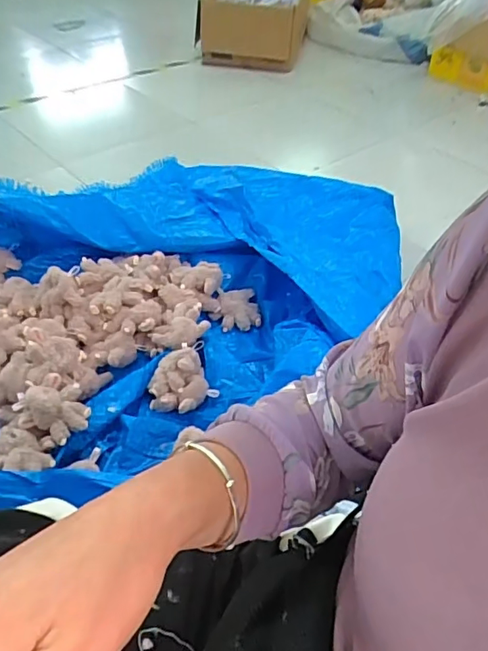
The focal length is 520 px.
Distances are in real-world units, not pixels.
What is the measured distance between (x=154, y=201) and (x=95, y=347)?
433 millimetres

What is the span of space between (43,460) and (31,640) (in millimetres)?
788

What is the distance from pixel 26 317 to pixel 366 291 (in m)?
0.772

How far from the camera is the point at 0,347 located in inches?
42.72

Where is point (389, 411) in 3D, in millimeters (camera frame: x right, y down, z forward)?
(93, 55, 333)

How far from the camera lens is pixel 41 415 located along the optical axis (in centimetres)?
96.1

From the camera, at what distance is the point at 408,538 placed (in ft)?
0.844

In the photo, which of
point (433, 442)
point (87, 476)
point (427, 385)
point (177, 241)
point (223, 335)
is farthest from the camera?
point (177, 241)

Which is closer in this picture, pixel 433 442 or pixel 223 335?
pixel 433 442

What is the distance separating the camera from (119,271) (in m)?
1.251

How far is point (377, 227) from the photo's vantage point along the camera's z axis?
1.343m

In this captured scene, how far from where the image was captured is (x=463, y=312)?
0.267m

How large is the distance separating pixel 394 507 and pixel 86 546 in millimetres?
153

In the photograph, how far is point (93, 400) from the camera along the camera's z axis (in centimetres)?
104.3

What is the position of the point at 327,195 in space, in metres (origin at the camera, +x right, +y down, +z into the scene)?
(0.221, -0.345, 1.380)

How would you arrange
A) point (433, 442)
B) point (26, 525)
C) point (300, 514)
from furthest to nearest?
1. point (26, 525)
2. point (300, 514)
3. point (433, 442)

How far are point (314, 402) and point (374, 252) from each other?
39.42 inches

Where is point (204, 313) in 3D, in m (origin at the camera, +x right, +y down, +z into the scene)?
(-0.091, -0.027, 1.205)

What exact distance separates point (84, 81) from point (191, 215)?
62.88 inches

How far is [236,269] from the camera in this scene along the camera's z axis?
4.302ft

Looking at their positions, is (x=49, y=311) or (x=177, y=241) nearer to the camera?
(x=49, y=311)

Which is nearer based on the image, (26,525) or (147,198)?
(26,525)

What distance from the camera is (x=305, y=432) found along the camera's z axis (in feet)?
1.227
